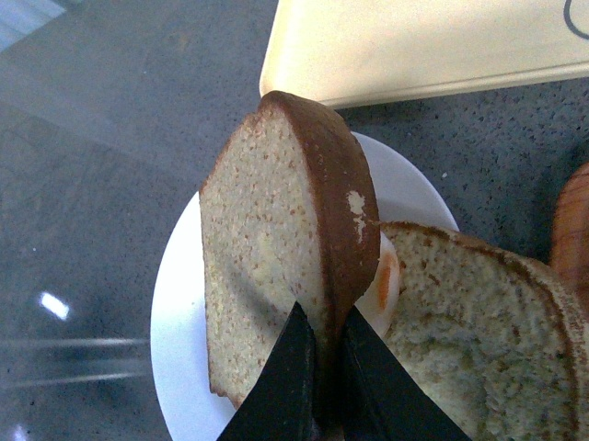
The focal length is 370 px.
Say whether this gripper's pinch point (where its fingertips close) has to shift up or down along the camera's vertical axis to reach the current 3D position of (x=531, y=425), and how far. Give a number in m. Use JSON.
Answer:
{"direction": "down", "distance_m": 0.033}

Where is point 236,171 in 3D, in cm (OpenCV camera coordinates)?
(-2.1, -2.0, 13.6)

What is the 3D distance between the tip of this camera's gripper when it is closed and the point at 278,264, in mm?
17

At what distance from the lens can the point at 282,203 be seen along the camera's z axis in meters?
0.10

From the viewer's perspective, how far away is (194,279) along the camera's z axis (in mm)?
254

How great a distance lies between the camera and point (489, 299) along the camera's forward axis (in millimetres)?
111

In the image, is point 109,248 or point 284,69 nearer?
point 284,69

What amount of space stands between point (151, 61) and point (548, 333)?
0.47 meters

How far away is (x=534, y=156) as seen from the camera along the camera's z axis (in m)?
0.17

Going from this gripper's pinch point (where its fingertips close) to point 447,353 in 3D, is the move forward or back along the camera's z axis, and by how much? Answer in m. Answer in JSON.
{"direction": "forward", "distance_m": 0.018}

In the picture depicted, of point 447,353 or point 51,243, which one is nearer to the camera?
point 447,353

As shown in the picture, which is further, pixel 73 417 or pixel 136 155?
pixel 136 155

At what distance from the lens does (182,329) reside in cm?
24.6

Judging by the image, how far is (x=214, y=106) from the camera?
333 millimetres

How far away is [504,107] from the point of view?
18.5 centimetres

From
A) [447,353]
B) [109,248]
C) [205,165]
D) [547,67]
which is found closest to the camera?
[447,353]

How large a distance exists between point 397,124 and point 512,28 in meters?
0.07

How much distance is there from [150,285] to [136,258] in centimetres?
3.9

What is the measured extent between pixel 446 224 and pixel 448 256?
0.119 feet

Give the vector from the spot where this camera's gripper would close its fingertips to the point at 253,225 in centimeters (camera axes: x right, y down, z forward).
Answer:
(-2.2, -2.2, 2.2)

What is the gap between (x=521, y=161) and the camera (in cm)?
17.4

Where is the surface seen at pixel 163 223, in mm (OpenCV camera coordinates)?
(-118, -1, 329)

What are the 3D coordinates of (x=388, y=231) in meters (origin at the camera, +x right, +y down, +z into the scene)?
(0.037, 0.002, 0.145)

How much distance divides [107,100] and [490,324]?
516 millimetres

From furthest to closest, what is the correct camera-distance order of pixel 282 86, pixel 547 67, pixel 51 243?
pixel 51 243, pixel 282 86, pixel 547 67

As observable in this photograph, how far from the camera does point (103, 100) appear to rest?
483 millimetres

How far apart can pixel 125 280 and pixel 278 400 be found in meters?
0.32
